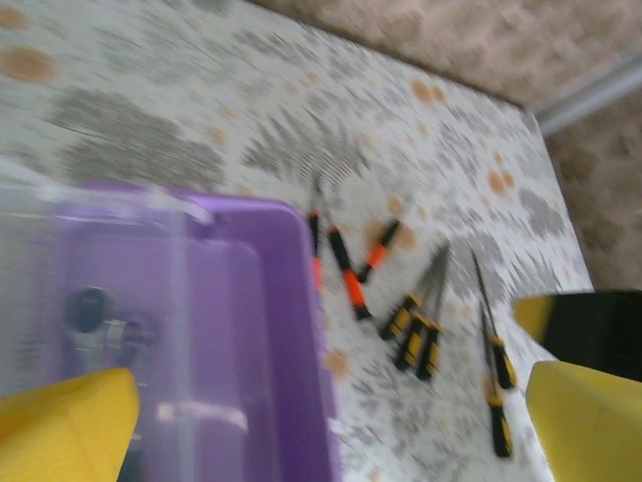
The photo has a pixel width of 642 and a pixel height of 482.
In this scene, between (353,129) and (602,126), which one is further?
(602,126)

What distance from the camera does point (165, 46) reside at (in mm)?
348

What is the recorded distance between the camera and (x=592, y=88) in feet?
2.32

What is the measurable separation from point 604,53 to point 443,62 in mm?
287

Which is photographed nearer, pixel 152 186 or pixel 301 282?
pixel 301 282

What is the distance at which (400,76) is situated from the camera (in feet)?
1.78

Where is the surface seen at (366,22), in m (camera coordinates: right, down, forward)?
(0.055, -0.285, 0.506)

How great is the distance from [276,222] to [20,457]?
9.14 inches

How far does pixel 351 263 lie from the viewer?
0.39m

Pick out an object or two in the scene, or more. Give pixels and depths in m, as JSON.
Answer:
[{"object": "purple case", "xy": [216, 332], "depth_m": 0.294}]

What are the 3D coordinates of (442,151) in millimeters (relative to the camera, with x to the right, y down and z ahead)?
(165, -126, 543)

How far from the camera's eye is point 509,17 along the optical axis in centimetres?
53.7

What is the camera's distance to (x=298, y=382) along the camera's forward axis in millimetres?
273

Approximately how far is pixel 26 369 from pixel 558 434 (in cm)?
27.1

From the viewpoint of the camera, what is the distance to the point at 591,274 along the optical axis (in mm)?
719

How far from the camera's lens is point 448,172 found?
1.754 ft

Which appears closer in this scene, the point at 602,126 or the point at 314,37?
the point at 314,37

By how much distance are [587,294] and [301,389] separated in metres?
0.20
